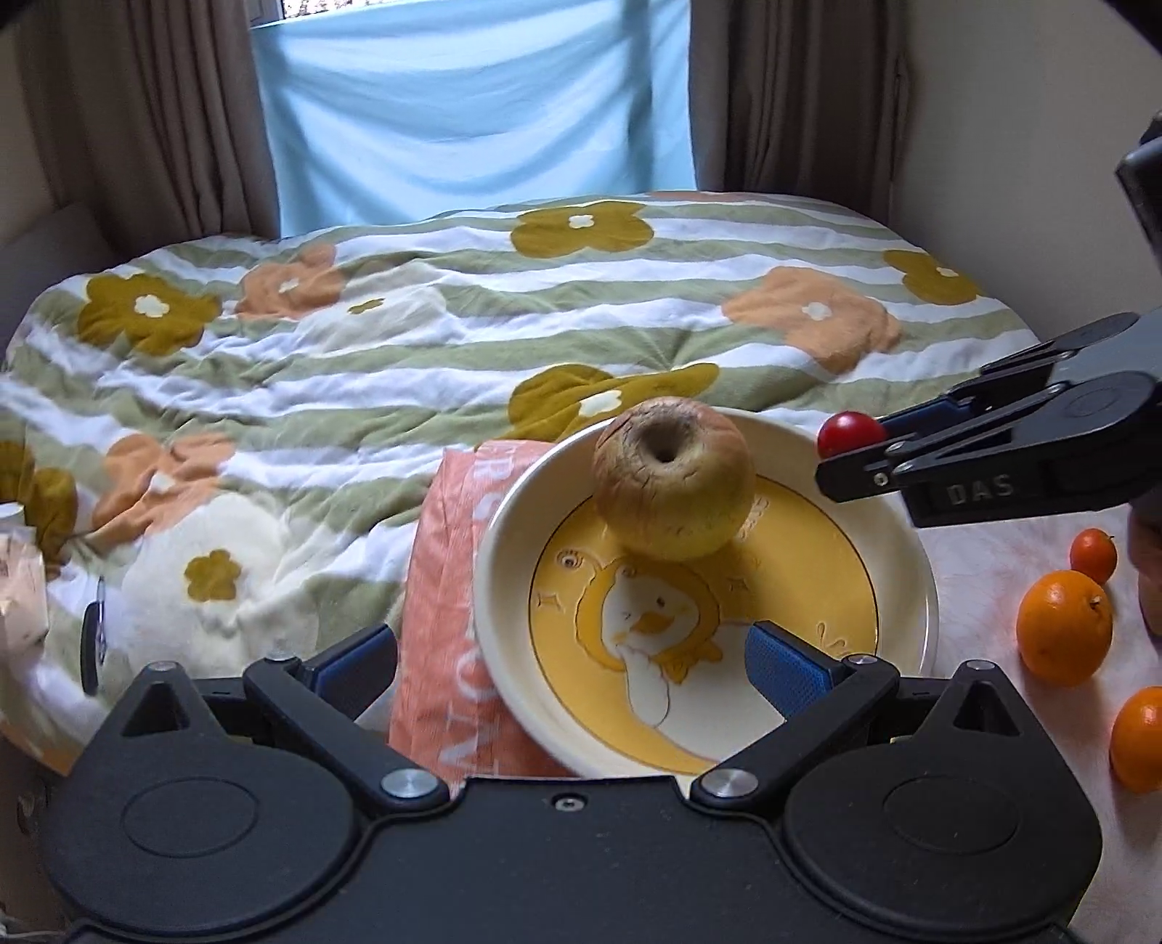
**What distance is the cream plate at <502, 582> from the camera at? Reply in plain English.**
Looks like 22.8 cm.

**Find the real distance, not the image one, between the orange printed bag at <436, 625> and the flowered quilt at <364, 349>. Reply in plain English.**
That's roughly 63.8 cm.

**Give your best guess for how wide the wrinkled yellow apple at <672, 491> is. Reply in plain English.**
Something like 6.7 cm.

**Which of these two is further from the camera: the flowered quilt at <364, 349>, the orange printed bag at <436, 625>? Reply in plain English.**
The flowered quilt is deeper.

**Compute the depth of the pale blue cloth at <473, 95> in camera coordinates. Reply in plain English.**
Its depth is about 106.1 cm.

